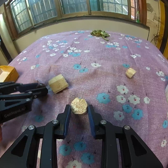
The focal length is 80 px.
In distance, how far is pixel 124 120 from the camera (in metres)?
0.115

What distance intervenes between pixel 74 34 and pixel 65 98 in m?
0.439

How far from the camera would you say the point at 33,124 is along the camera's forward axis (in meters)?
0.117

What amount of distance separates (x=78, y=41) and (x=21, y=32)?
1.882 metres

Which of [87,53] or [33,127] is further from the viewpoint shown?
[87,53]

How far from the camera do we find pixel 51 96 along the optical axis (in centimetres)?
15.7

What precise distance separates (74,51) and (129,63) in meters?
0.198

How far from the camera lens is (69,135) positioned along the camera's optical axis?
0.106 m

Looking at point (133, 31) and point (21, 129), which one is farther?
point (133, 31)

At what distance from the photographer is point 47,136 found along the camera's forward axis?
5.2cm

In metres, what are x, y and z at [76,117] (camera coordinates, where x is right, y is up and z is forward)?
(-0.012, -0.056, 0.126)

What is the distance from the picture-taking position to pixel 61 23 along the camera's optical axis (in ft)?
3.040

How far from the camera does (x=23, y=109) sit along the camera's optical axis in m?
0.077

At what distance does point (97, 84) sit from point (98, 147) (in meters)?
0.123

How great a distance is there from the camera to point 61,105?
0.143 metres

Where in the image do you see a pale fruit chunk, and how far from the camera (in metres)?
[78,105], 0.119 metres

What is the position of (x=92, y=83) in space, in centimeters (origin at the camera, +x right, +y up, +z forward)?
(1.8, 0.0, 17.0)

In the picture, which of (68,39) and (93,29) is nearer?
(68,39)
